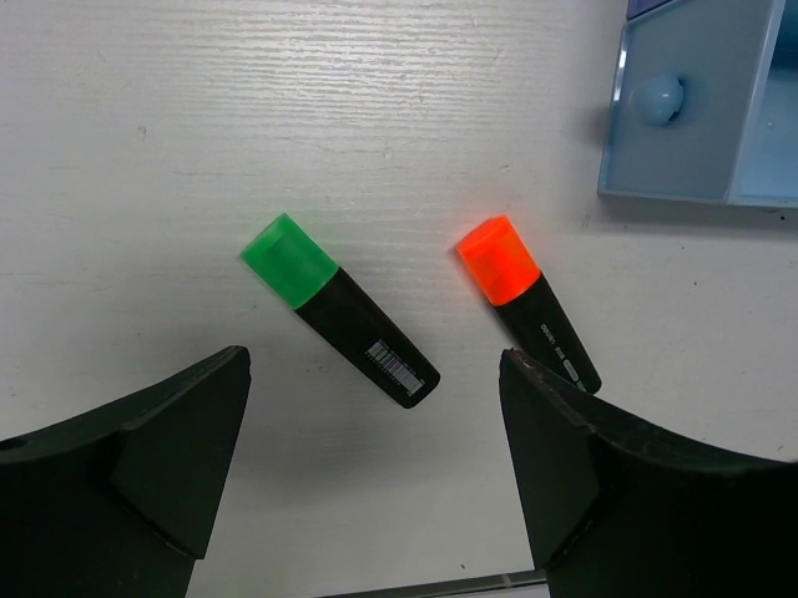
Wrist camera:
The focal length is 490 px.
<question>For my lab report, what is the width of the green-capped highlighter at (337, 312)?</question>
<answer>Approx. 2.6 cm.</answer>
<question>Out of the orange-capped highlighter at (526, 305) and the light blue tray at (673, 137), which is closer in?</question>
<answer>The light blue tray.</answer>
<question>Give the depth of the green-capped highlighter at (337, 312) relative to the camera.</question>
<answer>Approx. 20.7 cm.</answer>
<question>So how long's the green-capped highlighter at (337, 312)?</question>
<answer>Approx. 10.4 cm.</answer>
